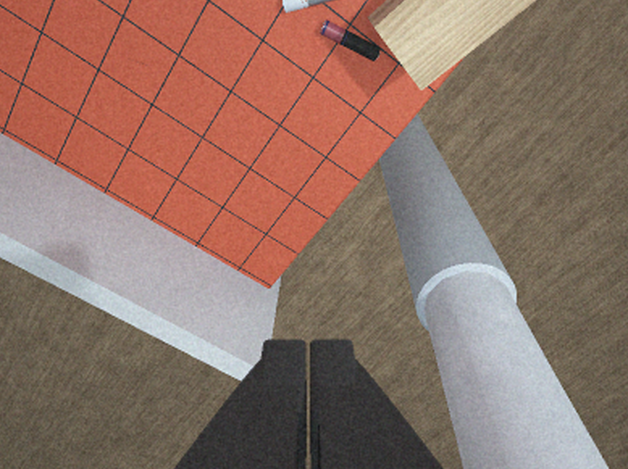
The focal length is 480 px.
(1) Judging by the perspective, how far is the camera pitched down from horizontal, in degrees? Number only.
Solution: 60
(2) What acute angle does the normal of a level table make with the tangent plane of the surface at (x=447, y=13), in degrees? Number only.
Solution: 90
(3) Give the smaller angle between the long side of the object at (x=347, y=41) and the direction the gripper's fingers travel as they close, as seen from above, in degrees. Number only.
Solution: 25
